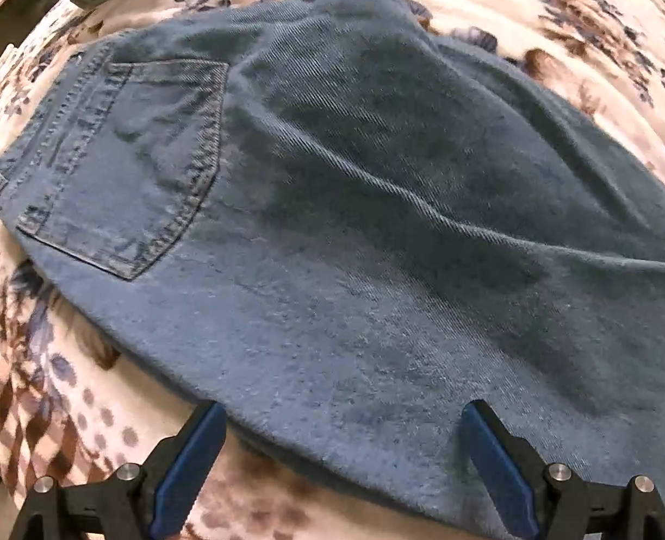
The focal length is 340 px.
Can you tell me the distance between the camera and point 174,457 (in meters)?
0.07

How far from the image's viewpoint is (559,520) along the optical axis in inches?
1.51

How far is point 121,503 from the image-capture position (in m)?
0.05

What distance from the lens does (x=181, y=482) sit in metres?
0.06

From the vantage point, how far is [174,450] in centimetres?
6.9

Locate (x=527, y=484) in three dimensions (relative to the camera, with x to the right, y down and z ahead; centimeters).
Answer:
(4.5, 4.8, 5.3)

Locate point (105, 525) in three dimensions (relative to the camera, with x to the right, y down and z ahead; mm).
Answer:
(-47, 49, 38)

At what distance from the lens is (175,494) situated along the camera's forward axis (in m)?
0.06

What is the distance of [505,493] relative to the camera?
60 mm

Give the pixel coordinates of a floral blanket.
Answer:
[611,50]

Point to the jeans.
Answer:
(367,224)

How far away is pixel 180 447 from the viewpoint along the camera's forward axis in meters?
0.07
